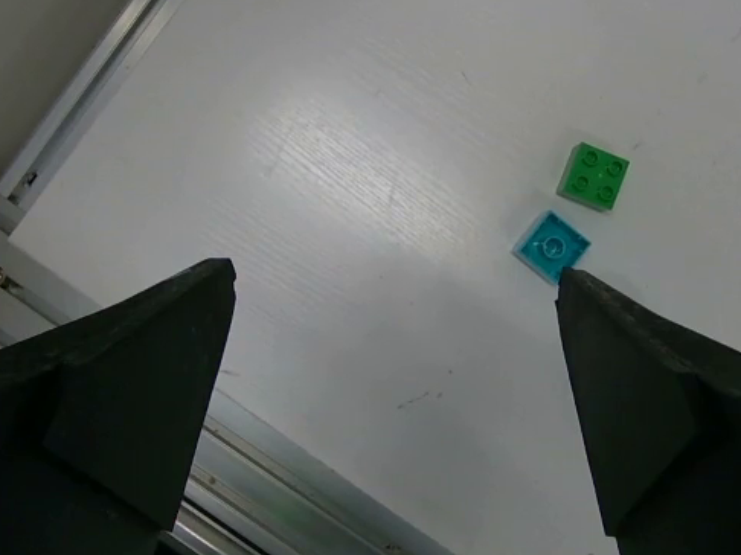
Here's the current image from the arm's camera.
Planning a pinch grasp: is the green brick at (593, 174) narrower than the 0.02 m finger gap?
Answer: Nope
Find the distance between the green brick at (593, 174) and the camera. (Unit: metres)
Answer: About 0.355 m
